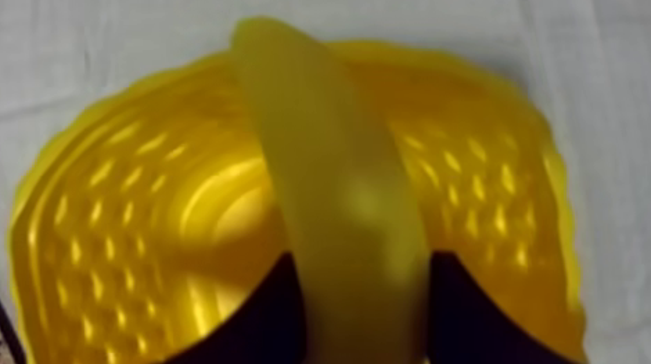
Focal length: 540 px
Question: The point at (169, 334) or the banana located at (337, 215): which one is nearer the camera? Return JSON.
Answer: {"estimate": "banana located at (337, 215)"}

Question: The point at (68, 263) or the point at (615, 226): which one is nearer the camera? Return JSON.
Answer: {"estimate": "point at (68, 263)"}

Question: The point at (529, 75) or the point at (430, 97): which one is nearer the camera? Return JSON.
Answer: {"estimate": "point at (430, 97)"}

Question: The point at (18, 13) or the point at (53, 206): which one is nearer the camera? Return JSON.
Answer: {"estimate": "point at (53, 206)"}

